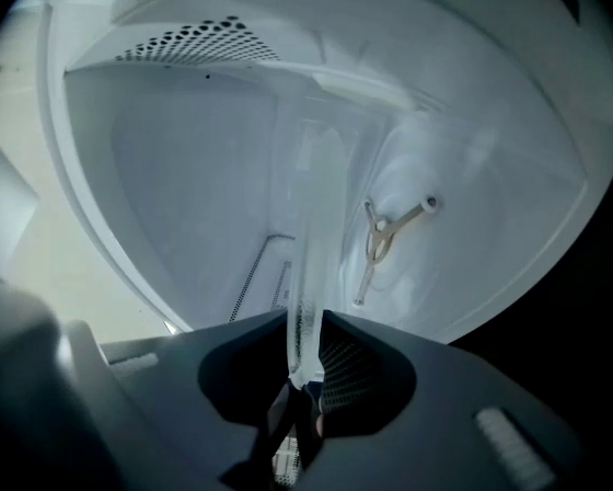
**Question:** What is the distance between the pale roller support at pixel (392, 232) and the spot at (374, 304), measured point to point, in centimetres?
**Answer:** Approximately 8.6 centimetres

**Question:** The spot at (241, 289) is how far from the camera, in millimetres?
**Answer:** Approximately 264 millimetres

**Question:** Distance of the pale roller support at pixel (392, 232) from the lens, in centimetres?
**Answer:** Approximately 17.5 centimetres

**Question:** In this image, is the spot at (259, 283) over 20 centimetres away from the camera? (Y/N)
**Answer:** Y

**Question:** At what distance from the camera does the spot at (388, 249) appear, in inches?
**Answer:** Approximately 7.1 inches

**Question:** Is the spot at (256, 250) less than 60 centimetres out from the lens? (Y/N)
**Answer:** Y

